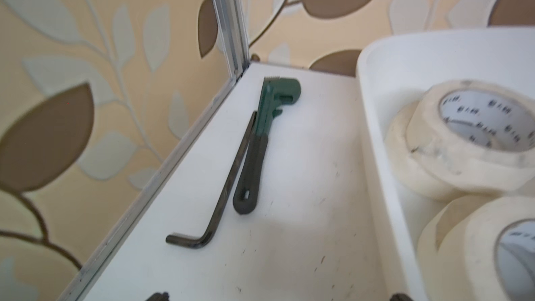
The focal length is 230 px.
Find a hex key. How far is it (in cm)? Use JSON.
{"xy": [176, 239], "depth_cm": 23.1}
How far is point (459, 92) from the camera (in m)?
0.235
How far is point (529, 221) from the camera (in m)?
0.154
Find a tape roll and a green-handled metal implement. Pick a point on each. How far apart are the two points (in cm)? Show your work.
Tape roll: at (484, 137), depth ≈ 24.9 cm
Green-handled metal implement: at (282, 89), depth ≈ 33.8 cm
Difference in the image plane ≈ 23.7 cm
Depth difference = 33.8 - 24.9 = 8.9 cm
Distance = √(difference in the image plane² + depth difference²) = √(23.7² + 8.9²) = 25.3 cm
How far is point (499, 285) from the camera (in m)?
0.133
